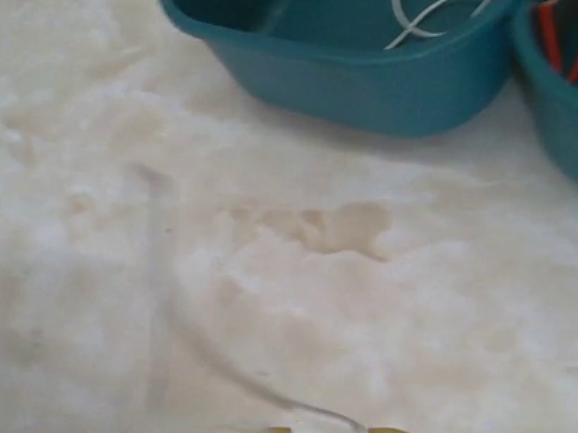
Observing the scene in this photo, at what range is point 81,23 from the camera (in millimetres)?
376

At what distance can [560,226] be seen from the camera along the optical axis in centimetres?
20.9

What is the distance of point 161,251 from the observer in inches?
10.52

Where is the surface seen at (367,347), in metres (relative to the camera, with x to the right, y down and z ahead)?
(0.031, 0.051, 0.212)

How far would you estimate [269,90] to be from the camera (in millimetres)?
256

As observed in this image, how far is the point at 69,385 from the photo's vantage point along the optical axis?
0.25 metres

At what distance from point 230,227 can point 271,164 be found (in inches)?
1.45

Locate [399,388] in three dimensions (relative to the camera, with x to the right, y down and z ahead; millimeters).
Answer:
(41, 64, 201)

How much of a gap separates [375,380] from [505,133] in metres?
0.12

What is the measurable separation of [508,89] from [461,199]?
0.06 m

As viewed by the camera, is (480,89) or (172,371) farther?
(172,371)

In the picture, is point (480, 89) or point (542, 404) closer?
point (542, 404)

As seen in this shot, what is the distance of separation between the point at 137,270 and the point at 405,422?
14.3cm

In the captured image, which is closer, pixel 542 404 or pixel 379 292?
pixel 542 404

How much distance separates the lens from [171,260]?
26.3 cm

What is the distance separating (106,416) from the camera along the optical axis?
0.24 meters

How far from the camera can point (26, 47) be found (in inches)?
15.13
